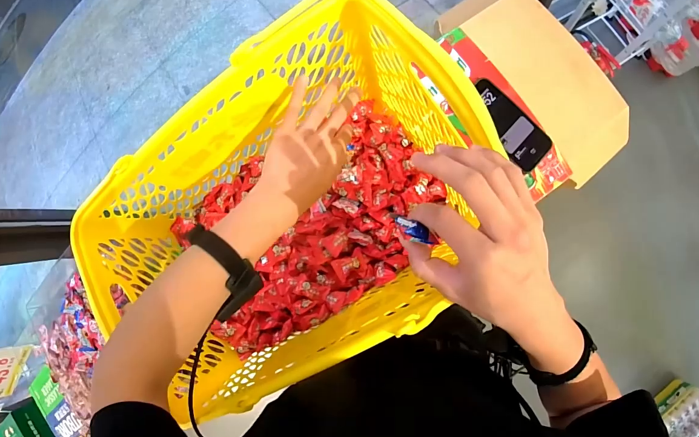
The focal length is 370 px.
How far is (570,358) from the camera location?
0.926 ft

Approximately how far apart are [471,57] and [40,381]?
143.1 cm

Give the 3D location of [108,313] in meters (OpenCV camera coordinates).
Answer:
(-0.302, 0.113, 0.384)

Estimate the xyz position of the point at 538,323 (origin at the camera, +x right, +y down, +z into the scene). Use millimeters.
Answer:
(150, 79, 256)

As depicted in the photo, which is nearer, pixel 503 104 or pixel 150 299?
pixel 150 299

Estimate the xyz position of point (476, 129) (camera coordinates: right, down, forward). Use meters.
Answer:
(0.106, -0.075, 0.294)

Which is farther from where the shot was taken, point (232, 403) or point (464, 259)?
point (232, 403)

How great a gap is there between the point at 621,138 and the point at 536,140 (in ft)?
1.15

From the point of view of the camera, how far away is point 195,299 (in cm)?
31.0

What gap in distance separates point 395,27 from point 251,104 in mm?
189

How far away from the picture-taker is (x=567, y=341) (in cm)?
28.1

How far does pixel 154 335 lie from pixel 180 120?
8.81 inches

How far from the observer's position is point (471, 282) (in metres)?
0.24

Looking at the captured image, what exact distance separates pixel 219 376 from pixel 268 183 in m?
0.28

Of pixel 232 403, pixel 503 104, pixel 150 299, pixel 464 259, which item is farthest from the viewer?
pixel 503 104

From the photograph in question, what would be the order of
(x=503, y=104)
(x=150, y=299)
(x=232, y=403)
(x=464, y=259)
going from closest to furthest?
1. (x=464, y=259)
2. (x=150, y=299)
3. (x=232, y=403)
4. (x=503, y=104)

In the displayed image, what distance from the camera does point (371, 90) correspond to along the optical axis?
0.52 meters

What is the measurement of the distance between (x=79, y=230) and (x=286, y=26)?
358mm

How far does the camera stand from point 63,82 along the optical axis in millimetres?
1963

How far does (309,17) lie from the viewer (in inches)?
12.77

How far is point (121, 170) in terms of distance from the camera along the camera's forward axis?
36.9 cm

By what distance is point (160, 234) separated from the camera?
521 mm
